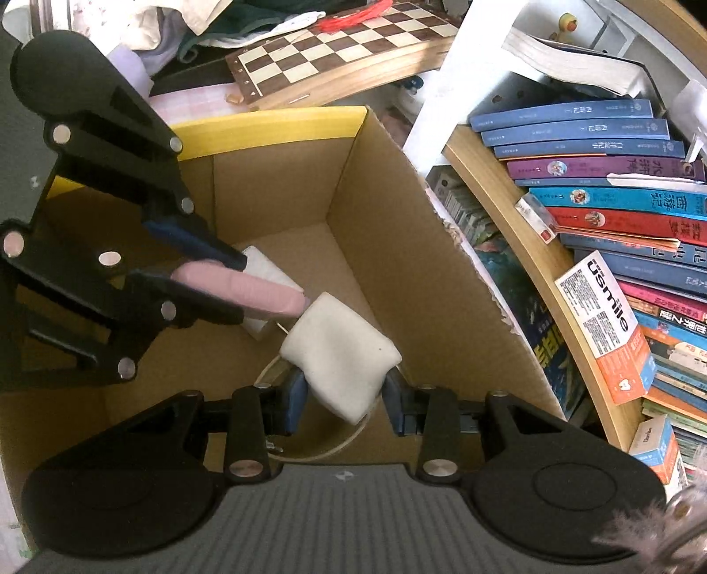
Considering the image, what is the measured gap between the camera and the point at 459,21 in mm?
300

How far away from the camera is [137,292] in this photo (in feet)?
0.32

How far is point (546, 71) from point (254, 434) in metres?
0.34

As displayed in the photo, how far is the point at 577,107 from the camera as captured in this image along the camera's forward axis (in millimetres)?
231

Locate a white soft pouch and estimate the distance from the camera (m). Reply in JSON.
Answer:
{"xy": [340, 353], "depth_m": 0.140}

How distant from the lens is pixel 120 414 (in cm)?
17.2

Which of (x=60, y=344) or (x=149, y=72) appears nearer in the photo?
(x=60, y=344)

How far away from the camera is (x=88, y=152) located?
7.8cm

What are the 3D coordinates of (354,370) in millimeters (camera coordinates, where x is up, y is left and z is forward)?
(-32, -5, 136)

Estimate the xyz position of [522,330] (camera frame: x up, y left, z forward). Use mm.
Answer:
(-44, -221, 358)

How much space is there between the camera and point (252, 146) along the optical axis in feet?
0.57

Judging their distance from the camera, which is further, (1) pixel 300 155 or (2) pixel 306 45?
(2) pixel 306 45

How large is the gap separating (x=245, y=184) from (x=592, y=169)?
0.32 meters

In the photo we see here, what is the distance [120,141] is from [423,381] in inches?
8.30

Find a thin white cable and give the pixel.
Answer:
[340,446]

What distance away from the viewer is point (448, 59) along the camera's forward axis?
25.5cm

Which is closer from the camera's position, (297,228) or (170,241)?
(170,241)

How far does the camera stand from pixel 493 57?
0.23m

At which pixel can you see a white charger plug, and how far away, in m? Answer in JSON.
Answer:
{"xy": [264, 267], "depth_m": 0.215}

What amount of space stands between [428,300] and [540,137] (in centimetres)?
26.3
